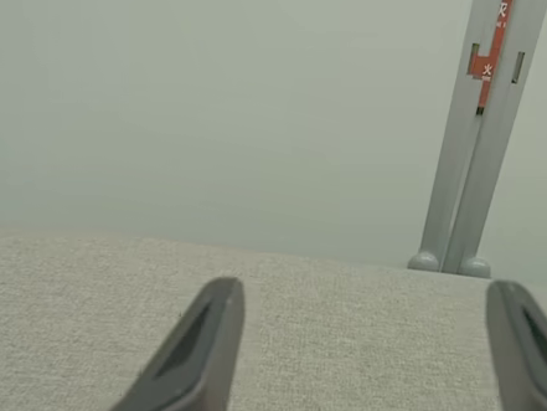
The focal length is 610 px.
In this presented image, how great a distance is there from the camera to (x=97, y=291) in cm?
38.1

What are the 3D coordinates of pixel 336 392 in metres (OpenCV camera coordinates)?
(0.032, 0.095, 0.298)

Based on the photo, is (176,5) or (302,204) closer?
(176,5)

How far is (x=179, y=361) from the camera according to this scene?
86mm

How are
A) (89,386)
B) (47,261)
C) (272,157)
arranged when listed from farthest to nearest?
(272,157) → (47,261) → (89,386)

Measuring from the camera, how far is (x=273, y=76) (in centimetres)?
70.7

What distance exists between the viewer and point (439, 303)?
403 millimetres

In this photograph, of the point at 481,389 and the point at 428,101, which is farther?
the point at 428,101

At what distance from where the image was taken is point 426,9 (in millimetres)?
664

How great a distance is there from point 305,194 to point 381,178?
96mm

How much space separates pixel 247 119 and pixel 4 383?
0.481m

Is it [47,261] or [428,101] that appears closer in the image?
[47,261]

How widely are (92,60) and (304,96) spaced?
0.790ft

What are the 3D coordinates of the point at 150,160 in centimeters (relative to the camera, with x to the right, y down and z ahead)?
(-14.5, -5.3, 75.9)

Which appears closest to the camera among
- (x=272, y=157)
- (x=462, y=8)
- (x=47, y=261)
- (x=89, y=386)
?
(x=89, y=386)

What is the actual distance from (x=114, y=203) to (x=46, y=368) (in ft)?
1.608

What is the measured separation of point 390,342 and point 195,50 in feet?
1.525

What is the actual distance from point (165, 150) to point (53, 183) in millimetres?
148

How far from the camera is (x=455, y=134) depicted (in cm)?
71.2

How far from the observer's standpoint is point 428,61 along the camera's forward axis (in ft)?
2.242

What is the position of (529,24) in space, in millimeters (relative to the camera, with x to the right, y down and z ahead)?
(282, -200, 658)

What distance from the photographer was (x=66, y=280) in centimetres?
39.5

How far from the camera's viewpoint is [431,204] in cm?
74.8
